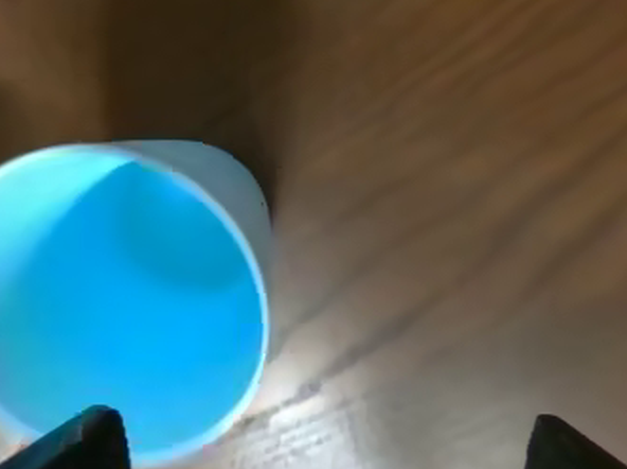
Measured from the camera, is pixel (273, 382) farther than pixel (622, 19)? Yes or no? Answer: yes
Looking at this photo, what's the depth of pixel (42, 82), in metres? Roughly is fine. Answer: 0.20 meters
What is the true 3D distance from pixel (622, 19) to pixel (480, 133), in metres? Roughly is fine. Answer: 0.05 meters
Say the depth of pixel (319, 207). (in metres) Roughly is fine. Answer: 0.21 meters
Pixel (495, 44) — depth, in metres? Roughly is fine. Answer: 0.19 meters
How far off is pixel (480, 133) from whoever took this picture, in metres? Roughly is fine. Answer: 0.20 meters
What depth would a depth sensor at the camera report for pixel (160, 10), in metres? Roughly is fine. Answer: 0.20 meters
